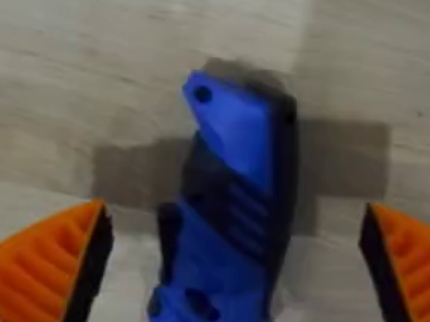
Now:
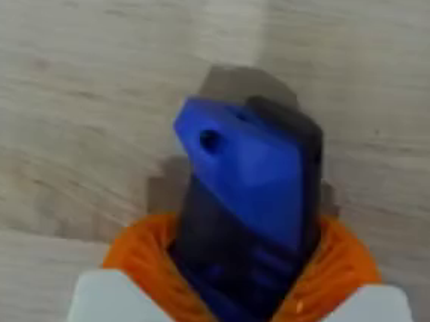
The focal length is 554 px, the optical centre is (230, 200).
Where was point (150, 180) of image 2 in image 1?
[166, 153]
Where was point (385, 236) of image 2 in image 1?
[353, 213]
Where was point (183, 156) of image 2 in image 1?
[196, 134]
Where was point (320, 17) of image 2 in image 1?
[308, 31]
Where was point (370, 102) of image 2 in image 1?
[343, 99]
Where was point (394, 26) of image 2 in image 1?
[363, 42]
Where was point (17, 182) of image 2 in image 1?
[60, 148]
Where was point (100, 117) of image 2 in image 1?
[133, 98]
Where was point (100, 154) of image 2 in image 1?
[130, 129]
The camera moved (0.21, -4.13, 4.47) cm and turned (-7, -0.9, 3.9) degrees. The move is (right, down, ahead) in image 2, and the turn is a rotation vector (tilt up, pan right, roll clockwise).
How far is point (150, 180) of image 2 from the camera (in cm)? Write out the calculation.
In image 1: (166, 153)
Lens distortion: small
Without the rotation = (166, 153) rotated by (7, 0.9, -3.9) degrees = (168, 88)
Shift in y = 88 - 180 = -92 px
Pixels from centre = 88 - 200 = -112 px
Depth = (focal length * move down - pixels from centre * move ahead) / shift = (554 * (-4.13) - (-112) * 4.47) / (-92) = (-2288.02 - (-500.64)) / (-92) = -1787.38 / (-92) = 19.4 cm
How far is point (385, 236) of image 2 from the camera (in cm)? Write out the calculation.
In image 1: (353, 213)
Lens distortion: small
Without the rotation = (353, 213) rotated by (7, 0.9, -3.9) degrees = (361, 136)
Shift in y = 136 - 236 = -100 px
Pixels from centre = 136 - 200 = -64 px
Depth = (focal length * move down - pixels from centre * move ahead) / shift = (554 * (-4.13) - (-64) * 4.47) / (-100) = (-2288.02 - (-286.08)) / (-100) = -2001.94 / (-100) = 20.0 cm
